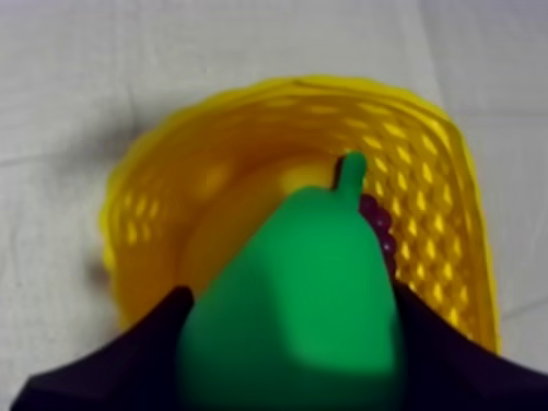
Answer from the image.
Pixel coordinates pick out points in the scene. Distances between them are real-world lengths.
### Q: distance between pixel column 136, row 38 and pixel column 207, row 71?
5.9 centimetres

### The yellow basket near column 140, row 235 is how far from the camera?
18.5 centimetres

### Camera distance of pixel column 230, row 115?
18.7 centimetres

